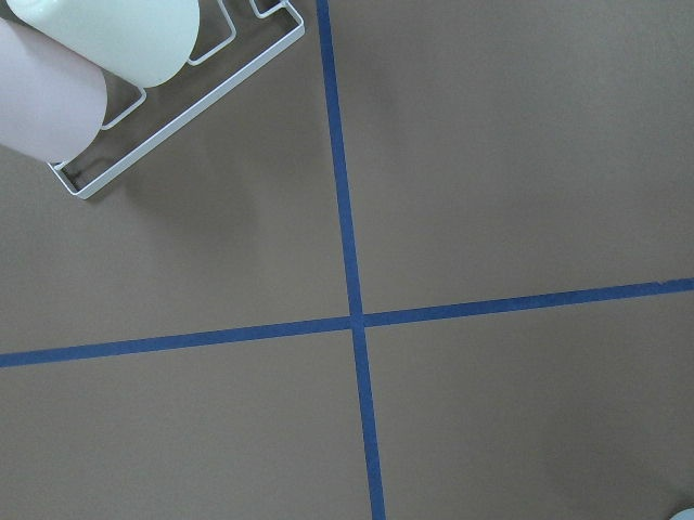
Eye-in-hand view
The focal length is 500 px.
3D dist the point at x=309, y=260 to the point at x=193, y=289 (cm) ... 9
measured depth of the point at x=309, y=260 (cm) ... 39
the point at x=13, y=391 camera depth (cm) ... 39
